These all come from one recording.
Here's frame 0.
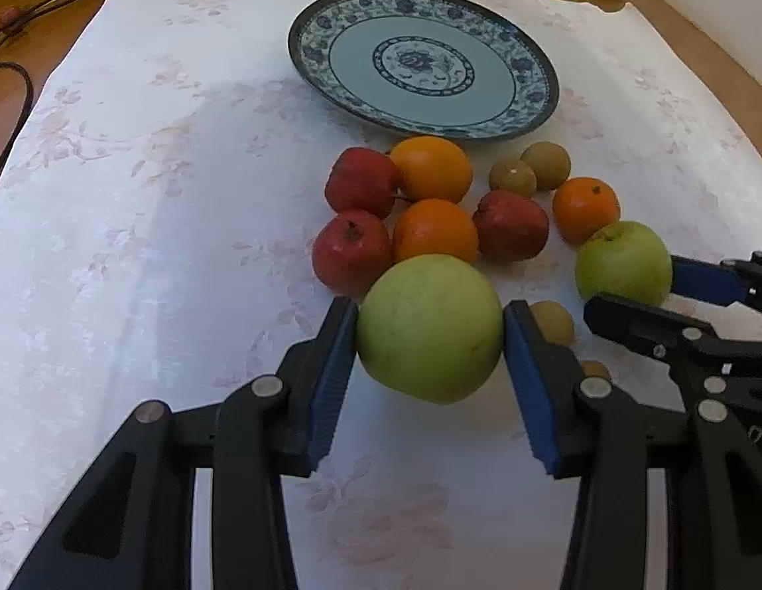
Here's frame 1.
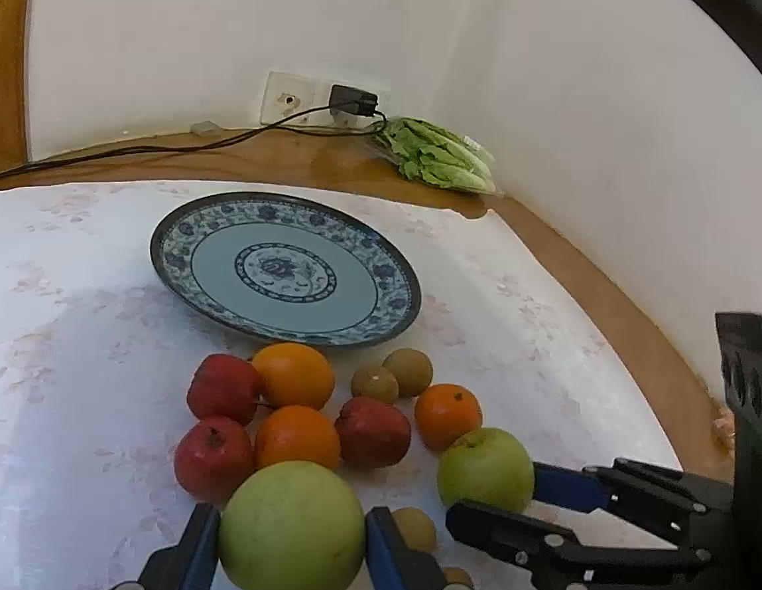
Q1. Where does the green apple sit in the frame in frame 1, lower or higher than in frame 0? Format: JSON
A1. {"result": "lower"}

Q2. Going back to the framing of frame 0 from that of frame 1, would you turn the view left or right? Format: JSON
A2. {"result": "left"}

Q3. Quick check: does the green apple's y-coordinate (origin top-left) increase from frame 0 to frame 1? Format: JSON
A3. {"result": "yes"}

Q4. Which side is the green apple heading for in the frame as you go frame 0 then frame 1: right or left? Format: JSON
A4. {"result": "left"}

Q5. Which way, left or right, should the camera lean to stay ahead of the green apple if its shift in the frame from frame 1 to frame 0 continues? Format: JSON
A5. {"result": "right"}

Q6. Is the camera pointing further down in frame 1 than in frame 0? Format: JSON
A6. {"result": "no"}

